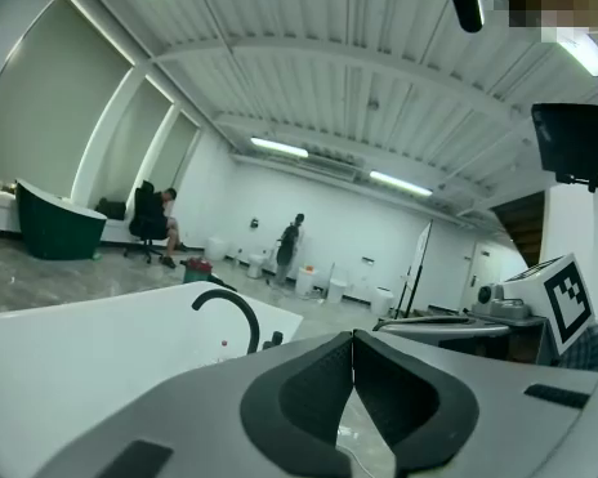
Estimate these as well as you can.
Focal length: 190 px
- Need depth of the spot at pixel (177, 266) from the camera. (Unit: m) Just the number.
= 3.22
- Distance of the spot at pixel (270, 300) from the lens? (Unit: m) Just the number.
= 3.27
- If I'm looking through this camera, how far away is the spot at pixel (251, 75)? (Unit: m) Just the number.
= 2.25
- Say the depth of the spot at pixel (295, 240). (Unit: m) Just the number.
= 4.15
- Is it the spot at pixel (242, 199) or the spot at pixel (391, 296) that's farther from the camera?
= spot at pixel (242, 199)
- I need to know: is the spot at pixel (495, 152) over 1.1 metres from the camera?
= yes
